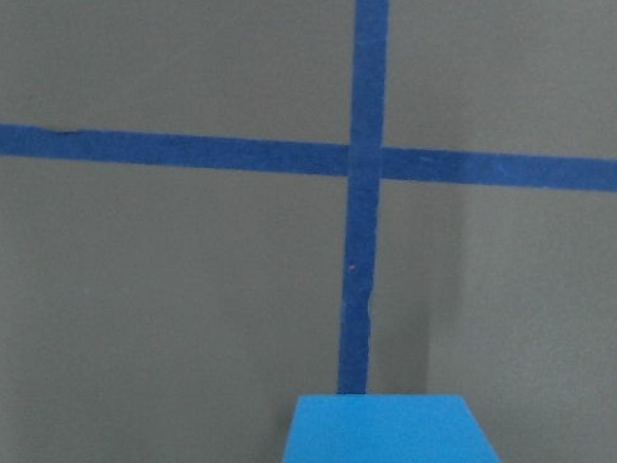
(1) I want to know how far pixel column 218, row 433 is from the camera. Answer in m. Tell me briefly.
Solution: Somewhere near 0.202 m.
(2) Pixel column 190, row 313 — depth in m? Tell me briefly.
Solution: Pixel column 190, row 313 sits about 0.194 m away.
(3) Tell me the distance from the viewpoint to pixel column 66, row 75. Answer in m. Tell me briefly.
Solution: Around 0.181 m.
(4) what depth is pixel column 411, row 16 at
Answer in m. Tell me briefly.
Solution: It's about 0.168 m away.
